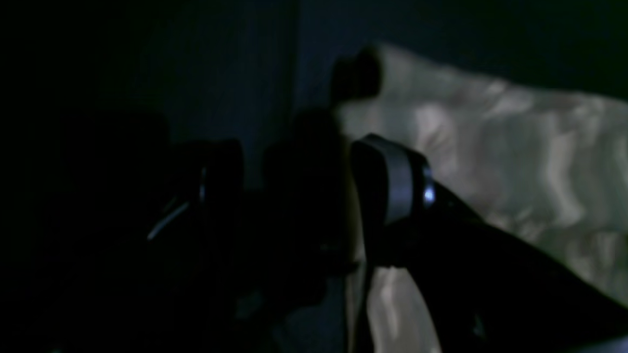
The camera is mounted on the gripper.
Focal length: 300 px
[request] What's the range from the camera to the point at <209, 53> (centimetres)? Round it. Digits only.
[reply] 16
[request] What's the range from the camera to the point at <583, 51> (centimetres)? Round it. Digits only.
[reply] 22
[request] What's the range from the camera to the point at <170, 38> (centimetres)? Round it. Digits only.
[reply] 16
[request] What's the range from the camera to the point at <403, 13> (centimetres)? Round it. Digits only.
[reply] 19
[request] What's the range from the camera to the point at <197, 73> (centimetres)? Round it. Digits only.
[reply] 16
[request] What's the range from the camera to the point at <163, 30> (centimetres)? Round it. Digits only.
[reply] 16
